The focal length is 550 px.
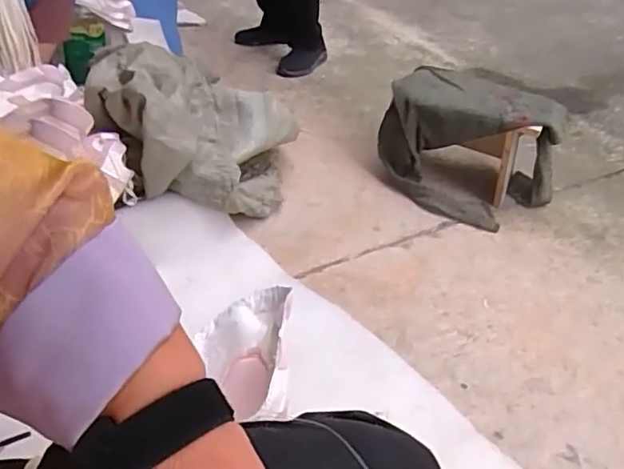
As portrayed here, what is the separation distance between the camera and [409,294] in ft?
3.608

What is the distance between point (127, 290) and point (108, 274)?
1.0cm

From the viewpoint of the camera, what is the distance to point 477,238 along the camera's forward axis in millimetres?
1265

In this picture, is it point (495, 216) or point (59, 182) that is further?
point (495, 216)

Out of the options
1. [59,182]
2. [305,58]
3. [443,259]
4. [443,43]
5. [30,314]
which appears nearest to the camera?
[30,314]

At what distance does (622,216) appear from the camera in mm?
1415

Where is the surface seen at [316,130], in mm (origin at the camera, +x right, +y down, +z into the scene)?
(14, -305, 1601)

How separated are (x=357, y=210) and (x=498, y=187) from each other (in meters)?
0.392

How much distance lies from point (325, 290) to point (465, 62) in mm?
1424

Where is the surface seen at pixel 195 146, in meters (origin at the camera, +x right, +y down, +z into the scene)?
(-0.235, -0.178, 1.104)

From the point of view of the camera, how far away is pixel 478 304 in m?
1.094

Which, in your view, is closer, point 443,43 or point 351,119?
point 351,119

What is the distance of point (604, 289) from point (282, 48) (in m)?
1.332

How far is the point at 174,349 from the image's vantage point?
0.234 meters

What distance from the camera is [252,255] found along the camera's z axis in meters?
1.167

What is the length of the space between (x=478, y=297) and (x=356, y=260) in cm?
25.8

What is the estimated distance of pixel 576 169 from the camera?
155.9cm

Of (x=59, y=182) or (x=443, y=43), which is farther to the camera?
(x=443, y=43)

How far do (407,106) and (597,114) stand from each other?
36.45 inches

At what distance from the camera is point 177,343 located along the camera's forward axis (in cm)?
23.8

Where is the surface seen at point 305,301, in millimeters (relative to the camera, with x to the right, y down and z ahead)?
(-12, 129, 1063)

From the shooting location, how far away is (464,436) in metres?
0.872

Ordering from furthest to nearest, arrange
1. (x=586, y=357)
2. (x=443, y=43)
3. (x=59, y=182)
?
1. (x=443, y=43)
2. (x=586, y=357)
3. (x=59, y=182)
